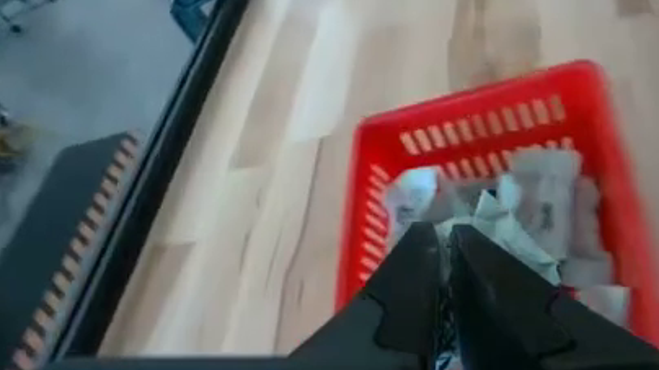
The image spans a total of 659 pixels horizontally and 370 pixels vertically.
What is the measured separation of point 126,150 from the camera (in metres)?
2.175

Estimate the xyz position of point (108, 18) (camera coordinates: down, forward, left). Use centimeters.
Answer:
(-94.2, 308.9, 123.2)

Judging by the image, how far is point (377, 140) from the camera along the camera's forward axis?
0.252 meters

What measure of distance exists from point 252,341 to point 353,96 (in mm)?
166

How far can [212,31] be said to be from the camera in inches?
18.50

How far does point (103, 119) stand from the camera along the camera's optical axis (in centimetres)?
243.1

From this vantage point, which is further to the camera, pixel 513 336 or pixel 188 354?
pixel 188 354

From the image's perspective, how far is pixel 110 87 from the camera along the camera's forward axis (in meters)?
2.576

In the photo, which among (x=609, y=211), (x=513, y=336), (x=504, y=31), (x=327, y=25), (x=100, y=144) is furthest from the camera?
(x=100, y=144)

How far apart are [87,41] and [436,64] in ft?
10.285

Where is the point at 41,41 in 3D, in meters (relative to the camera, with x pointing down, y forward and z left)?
(-0.872, 3.361, 1.720)

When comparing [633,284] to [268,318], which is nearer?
[633,284]

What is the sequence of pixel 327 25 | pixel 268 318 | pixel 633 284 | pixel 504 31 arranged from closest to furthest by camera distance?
pixel 633 284, pixel 268 318, pixel 504 31, pixel 327 25

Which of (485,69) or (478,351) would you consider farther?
(485,69)

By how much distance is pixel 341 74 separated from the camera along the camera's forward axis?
375mm

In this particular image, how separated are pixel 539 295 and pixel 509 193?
157 mm

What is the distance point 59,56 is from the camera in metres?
3.103

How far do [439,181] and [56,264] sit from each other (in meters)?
2.029

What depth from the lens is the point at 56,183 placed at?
7.565 feet

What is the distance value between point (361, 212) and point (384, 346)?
0.560 ft

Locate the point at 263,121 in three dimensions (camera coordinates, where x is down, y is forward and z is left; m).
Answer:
(-0.046, 0.389, 0.046)

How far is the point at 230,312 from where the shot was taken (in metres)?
0.307

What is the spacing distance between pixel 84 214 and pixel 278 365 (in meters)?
2.222
